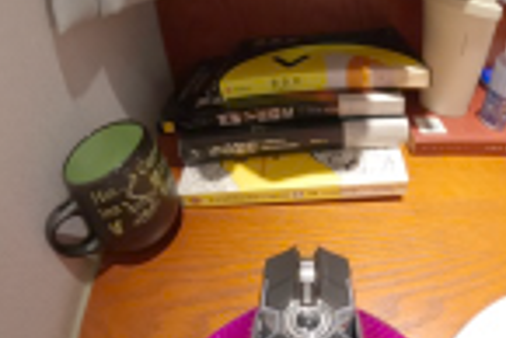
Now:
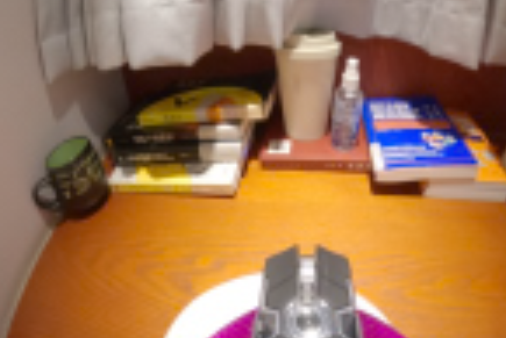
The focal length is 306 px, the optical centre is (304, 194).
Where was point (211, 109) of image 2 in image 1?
[352, 71]
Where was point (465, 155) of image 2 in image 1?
out of view
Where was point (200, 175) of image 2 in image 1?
[352, 170]
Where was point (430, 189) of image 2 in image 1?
out of view
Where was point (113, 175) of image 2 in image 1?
[183, 182]
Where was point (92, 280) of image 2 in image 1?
out of view
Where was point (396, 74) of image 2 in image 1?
out of view
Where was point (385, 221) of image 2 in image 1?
out of view
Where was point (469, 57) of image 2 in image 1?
out of view
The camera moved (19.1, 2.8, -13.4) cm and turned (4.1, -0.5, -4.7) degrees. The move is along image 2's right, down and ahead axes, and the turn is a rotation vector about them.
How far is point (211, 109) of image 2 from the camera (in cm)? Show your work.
In image 1: (352, 71)
Lens distortion: too large to triangulate
Estimated depth ≈ 41.2 cm
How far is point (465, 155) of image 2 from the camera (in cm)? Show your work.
In image 1: out of view, so can't triangulate
Estimated depth ≈ 38.8 cm
